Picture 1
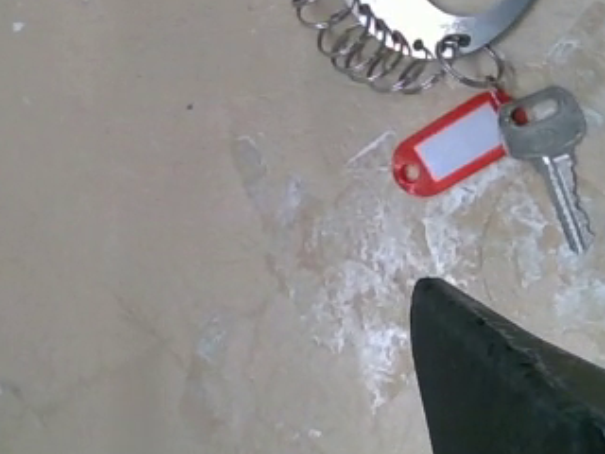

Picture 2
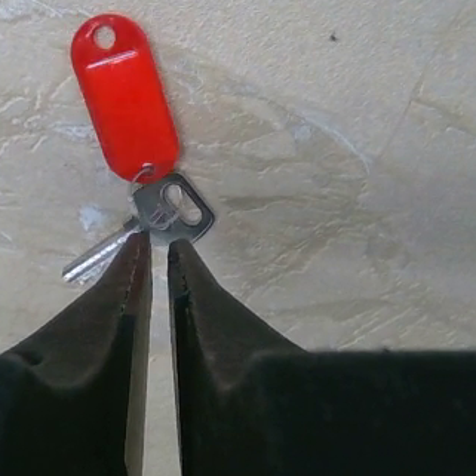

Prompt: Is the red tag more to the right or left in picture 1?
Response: right

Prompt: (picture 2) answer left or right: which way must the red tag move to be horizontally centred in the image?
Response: right

